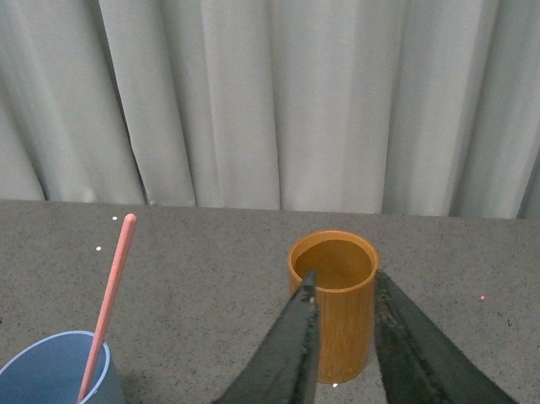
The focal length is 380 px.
How big is the sideways gap from the hand to the blue cup, and which way, in millimeters? No need to be exact. Spell it out. two hundred fifteen millimetres to the left
For the gripper to line up with the blue cup, what vertical move in the gripper's frame is needed, in millimeters? No need to be exact. Spell it out. two hundred six millimetres down
what depth is the blue cup at
(Unit: millimeters) No need to be exact. Spell it out. two hundred ninety-five millimetres
